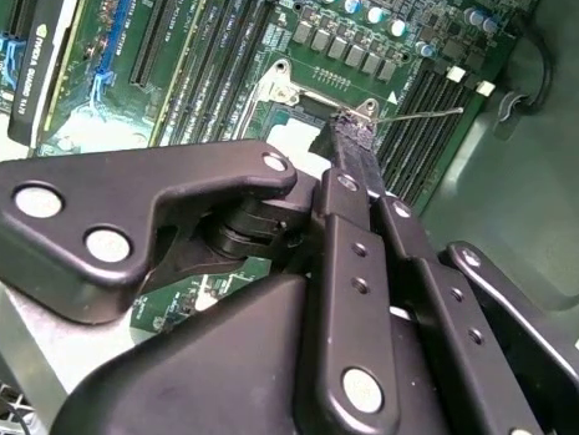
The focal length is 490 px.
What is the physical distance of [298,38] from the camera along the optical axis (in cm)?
25.1

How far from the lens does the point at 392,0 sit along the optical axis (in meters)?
0.252

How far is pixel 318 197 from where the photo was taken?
116mm

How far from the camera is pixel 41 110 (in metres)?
0.192

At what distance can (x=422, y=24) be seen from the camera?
25.9cm

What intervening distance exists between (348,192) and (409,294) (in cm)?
3.0

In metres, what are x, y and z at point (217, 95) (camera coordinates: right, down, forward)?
(-0.039, -0.066, 0.262)

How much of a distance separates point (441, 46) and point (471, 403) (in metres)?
0.234

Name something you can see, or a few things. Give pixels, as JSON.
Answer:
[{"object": "thin wire lever", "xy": [417, 115]}]

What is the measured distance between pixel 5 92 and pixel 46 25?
9.2 cm

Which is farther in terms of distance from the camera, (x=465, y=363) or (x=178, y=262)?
(x=178, y=262)

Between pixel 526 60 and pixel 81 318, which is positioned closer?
pixel 81 318

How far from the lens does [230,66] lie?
25.8 centimetres

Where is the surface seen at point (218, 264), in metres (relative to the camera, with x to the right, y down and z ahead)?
(-0.016, 0.010, 0.110)

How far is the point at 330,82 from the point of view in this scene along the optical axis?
268mm

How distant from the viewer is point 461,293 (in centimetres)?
9.8

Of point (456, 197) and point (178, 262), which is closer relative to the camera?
point (178, 262)
